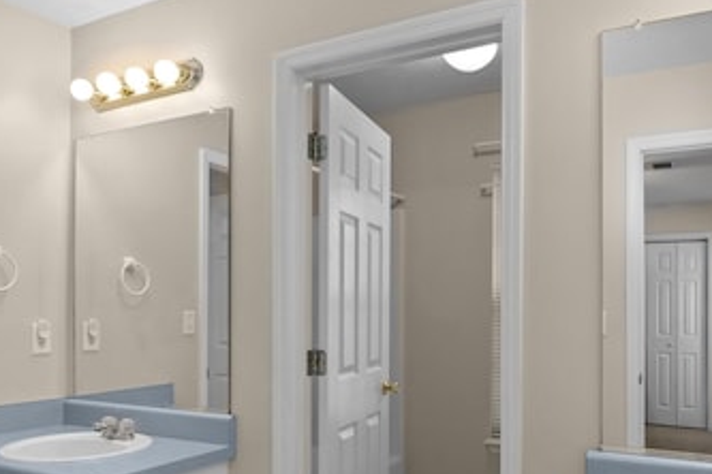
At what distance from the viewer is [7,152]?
251 cm

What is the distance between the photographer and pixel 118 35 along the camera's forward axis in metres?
2.63

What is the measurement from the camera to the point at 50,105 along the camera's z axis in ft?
8.82

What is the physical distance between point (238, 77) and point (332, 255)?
2.28 feet

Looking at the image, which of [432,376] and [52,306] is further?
[432,376]

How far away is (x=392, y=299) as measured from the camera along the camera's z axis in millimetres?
3589

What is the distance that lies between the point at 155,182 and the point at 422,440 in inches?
80.5

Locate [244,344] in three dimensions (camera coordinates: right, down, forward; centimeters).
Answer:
(-38, 38, 217)

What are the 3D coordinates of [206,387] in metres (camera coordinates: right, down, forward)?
(-0.53, 0.54, 2.24)

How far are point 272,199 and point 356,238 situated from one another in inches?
17.0

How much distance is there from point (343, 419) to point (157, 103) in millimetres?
1384

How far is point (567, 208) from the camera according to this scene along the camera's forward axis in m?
1.68

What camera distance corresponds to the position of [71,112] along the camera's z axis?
9.04 ft

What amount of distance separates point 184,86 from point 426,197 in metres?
1.61

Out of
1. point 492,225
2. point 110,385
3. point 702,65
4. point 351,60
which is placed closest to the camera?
point 702,65

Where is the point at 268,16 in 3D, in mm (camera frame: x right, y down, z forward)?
(-292, -734, 2265)

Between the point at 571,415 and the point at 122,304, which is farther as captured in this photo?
the point at 122,304

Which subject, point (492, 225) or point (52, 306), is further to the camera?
point (492, 225)

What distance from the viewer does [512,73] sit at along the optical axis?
1.78 metres

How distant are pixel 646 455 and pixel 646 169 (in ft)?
2.35

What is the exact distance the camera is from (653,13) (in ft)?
5.33

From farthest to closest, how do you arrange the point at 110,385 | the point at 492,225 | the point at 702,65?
the point at 492,225 → the point at 110,385 → the point at 702,65

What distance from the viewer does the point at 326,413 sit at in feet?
7.08
